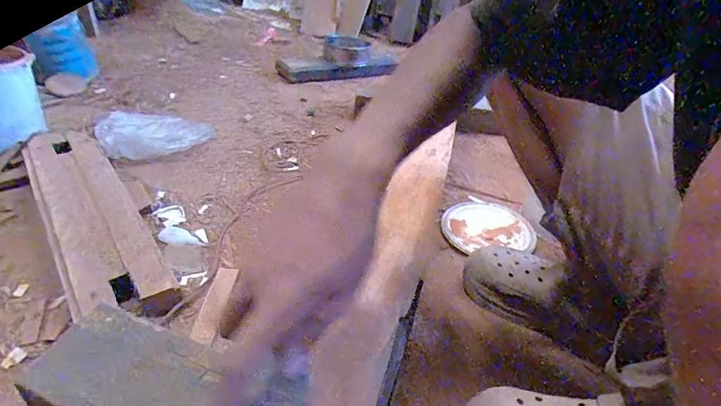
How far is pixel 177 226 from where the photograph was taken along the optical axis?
0.716 metres

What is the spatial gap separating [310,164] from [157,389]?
610mm

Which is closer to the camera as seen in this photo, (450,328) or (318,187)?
(450,328)

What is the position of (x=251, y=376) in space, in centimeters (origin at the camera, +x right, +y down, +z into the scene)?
(-12.0, 19.2, 43.5)

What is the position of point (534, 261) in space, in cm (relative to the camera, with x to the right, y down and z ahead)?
(27.1, 9.1, 61.4)

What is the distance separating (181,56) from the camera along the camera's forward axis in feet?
4.366

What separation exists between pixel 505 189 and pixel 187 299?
74.9 centimetres

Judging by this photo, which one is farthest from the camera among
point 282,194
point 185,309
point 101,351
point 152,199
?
point 282,194

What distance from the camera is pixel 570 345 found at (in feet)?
1.629

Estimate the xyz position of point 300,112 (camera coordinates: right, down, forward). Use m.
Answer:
(-0.186, -0.282, 1.223)

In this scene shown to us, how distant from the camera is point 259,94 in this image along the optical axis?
5.050 ft

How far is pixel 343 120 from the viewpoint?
1285 millimetres

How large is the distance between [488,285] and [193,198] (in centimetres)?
58.4

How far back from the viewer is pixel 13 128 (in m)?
0.831

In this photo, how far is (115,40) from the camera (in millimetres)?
1471

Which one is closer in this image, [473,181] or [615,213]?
[615,213]

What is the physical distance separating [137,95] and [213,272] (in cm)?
94.4

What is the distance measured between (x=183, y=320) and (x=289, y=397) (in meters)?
0.224

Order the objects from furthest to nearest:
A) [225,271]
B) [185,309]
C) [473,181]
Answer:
[473,181] → [225,271] → [185,309]

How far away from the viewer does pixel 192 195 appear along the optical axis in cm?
80.4

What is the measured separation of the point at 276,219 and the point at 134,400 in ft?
1.388

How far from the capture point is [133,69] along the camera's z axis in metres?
1.311
